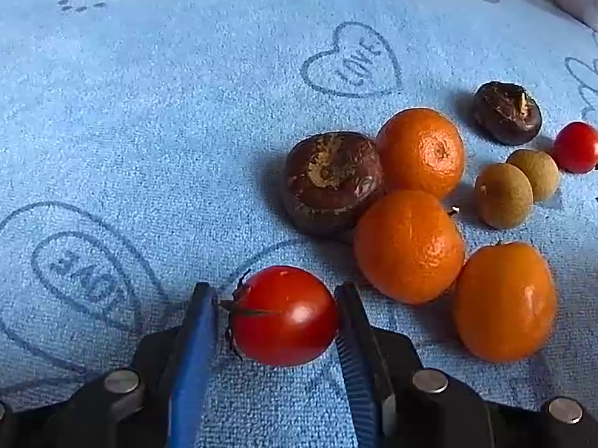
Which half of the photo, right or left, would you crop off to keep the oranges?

left

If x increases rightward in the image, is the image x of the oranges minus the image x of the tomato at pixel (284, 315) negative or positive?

positive

